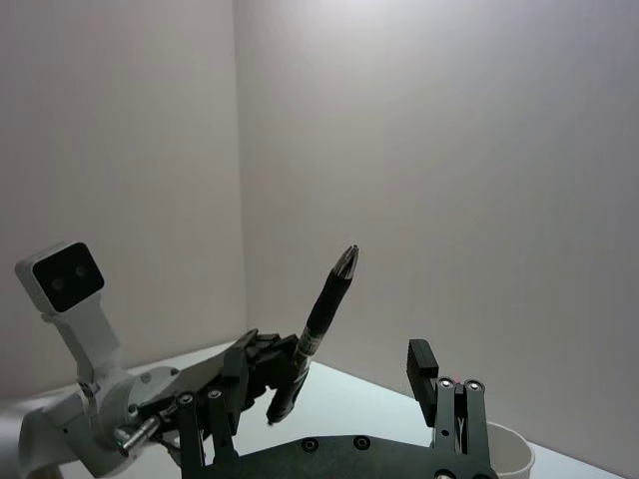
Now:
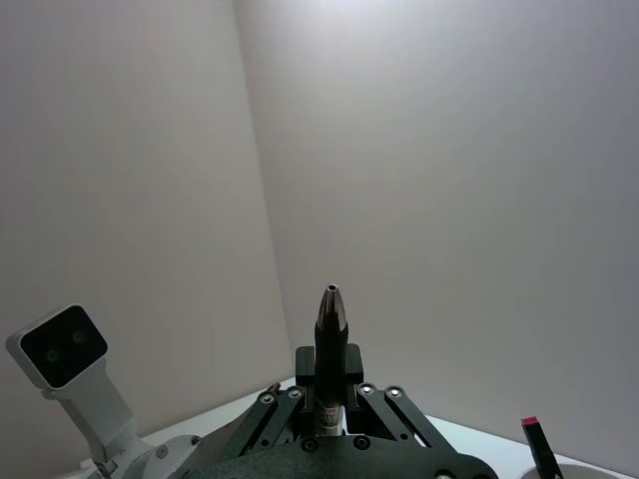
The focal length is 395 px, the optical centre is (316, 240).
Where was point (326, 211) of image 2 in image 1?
[301, 183]
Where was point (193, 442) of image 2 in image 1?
[172, 373]
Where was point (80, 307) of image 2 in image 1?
[84, 245]
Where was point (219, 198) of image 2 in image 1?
[197, 155]
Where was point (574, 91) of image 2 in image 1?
[538, 112]
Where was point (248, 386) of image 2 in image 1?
[204, 339]
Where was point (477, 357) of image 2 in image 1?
[419, 334]
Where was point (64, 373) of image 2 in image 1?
[65, 301]
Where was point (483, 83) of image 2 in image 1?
[464, 89]
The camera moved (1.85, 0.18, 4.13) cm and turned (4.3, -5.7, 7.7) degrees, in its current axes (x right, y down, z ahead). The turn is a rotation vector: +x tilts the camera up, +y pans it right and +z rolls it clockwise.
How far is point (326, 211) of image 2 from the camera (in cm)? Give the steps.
Match in image 1: (301, 183)
Lens distortion: small
With the camera's turn undone = (301, 183) rotated by (-4.3, 5.7, -7.7) degrees = (335, 213)
Disparity in x = 335 - 326 = 9 px, too small to triangulate
Depth by eye: about 79.1 cm
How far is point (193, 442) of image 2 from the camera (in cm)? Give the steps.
Match in image 1: (172, 373)
Lens distortion: small
With the camera's turn undone = (172, 373) rotated by (-4.3, 5.7, -7.7) degrees = (232, 418)
Disparity in x = 232 - 193 = 39 px
Pixels from centre = 232 - 316 = -84 px
Depth = (focal length * move right - pixels from centre * move ahead) / disparity = (395 * 1.85 - (-84) * 4.13) / 39 = (730.75 - (-346.92)) / 39 = 1077.67 / 39 = 27.6 cm
